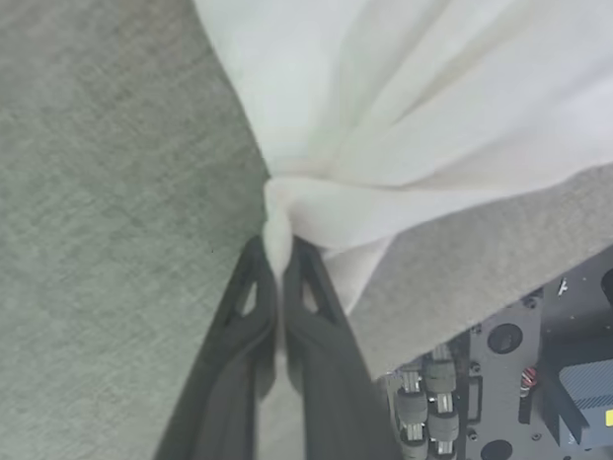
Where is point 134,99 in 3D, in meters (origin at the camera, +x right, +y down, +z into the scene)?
(-0.033, -0.025, 0.092)

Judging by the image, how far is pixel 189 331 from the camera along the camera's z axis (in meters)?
0.12

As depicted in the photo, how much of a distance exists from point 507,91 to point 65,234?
0.311 ft

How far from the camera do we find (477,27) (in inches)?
3.35

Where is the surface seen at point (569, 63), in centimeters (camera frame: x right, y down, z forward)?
(4.9, -3.1, 8.8)

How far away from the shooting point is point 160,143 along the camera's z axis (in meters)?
0.10

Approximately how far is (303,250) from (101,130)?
46 millimetres

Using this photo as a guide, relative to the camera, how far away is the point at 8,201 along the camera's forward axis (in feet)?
0.33

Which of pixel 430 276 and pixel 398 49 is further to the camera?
pixel 430 276

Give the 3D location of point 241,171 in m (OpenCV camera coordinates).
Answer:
(-0.013, -0.012, 0.099)

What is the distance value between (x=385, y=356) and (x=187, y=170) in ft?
0.23

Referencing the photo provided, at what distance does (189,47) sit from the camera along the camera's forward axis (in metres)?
0.09

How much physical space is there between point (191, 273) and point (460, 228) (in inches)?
2.43

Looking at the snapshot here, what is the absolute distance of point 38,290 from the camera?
10.9 cm

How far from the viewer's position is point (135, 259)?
10.7 cm

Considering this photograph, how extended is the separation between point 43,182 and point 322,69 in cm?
6.1

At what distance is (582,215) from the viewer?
4.36 inches

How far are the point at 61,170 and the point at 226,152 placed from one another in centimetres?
3.4

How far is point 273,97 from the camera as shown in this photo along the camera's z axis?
9.0 cm
